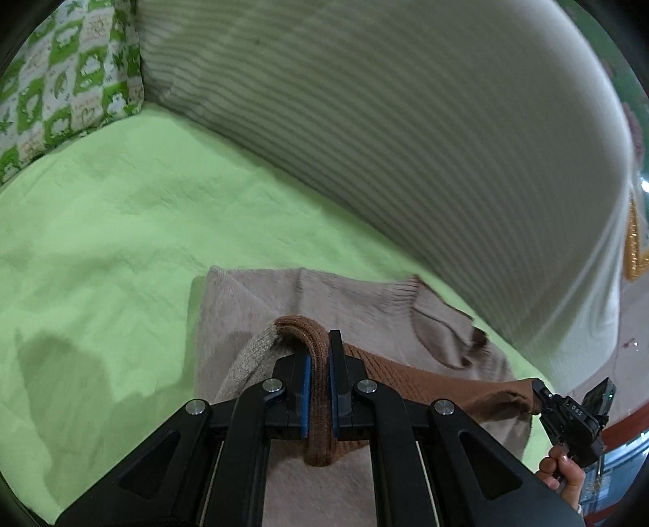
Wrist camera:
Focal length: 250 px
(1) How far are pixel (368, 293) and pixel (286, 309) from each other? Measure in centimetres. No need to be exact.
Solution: Somewhere around 8 cm.
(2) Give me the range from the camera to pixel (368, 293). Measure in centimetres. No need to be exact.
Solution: Roughly 22 cm from the viewpoint.
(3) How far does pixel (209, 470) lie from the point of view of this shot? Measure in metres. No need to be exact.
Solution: About 0.05 m.
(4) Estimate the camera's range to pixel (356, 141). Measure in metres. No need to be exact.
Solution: 0.21 m or so.
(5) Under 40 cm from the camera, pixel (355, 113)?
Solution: yes
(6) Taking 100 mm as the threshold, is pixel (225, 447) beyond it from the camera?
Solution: no
